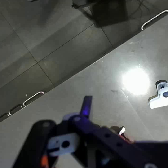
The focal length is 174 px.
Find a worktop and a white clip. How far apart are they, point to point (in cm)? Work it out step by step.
Worktop: pixel (98, 89), depth ≈ 52.0 cm
White clip: pixel (164, 101), depth ≈ 49.8 cm
Gap across the image ≈ 19.2 cm
Depth gap = 52.0 - 49.8 = 2.2 cm
Distance = √(gap across the image² + depth gap²) = √(19.2² + 2.2²) = 19.3 cm
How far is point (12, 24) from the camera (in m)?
1.37
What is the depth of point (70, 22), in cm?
133.9
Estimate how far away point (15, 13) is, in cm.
134.7
